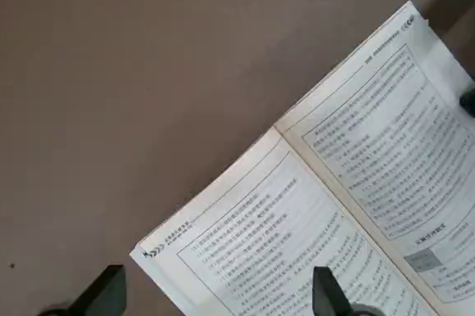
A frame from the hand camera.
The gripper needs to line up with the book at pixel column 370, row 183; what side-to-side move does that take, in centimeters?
Estimate: 11.4 centimeters right.

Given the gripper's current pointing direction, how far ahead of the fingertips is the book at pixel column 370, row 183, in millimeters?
Roughly 106 millimeters ahead of the tips.

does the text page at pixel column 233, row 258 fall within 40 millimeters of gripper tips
Nope

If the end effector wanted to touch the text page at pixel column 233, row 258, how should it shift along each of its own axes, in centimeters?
Shift 0.4 centimeters right, 2.8 centimeters down and 8.2 centimeters forward.

